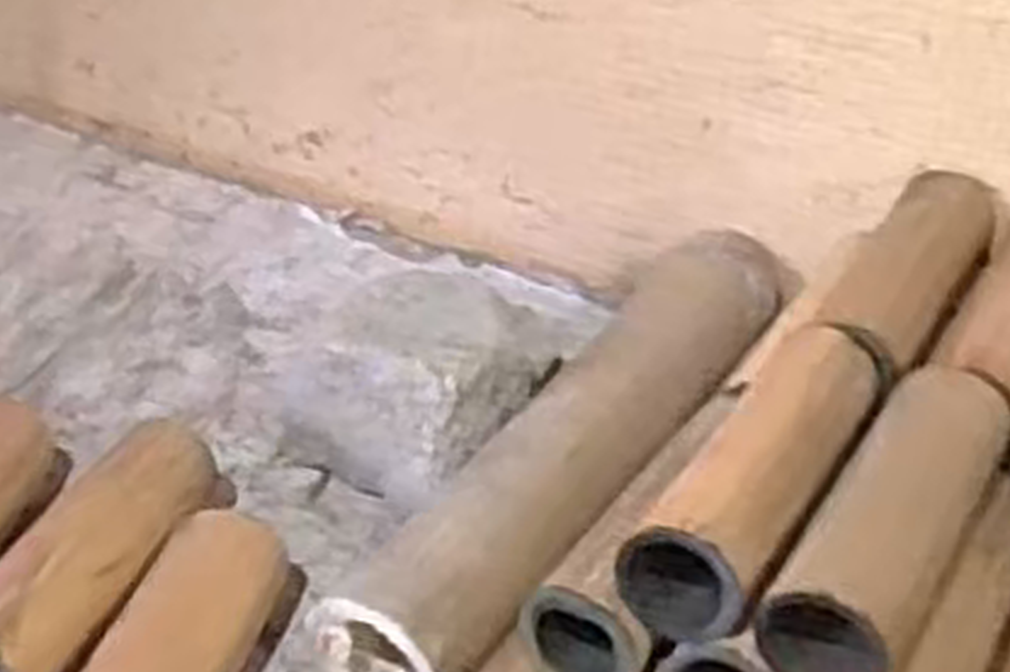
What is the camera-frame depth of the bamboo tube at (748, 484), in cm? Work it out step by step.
Edge pixels: (847, 334), (651, 630)
Physical size across the view ≈ 15.2 cm
Apparent size = √((847 − 651)² + (630 − 334)²) = 355 px
Focal length ≈ 1560 px
Distance = focal length × physical size / apparent size = 1560 × 15.2 / 355 = 66.8 cm
